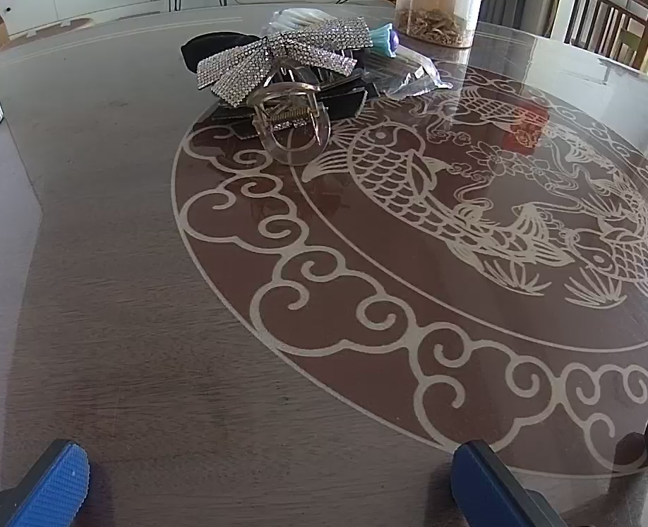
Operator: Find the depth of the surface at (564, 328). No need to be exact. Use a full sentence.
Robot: From the lens, the surface at (564, 328) is about 0.15 m away.
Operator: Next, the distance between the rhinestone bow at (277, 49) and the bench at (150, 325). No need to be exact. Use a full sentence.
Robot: Between the rhinestone bow at (277, 49) and the bench at (150, 325), the distance is 0.13 m.
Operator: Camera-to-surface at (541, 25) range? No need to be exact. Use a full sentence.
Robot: Measured from the camera, the surface at (541, 25) is 2.01 m away.
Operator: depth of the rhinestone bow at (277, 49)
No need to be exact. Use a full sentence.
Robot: The camera is separated from the rhinestone bow at (277, 49) by 0.18 m.
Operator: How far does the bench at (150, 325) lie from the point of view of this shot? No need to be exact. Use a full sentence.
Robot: The camera is separated from the bench at (150, 325) by 0.13 m.
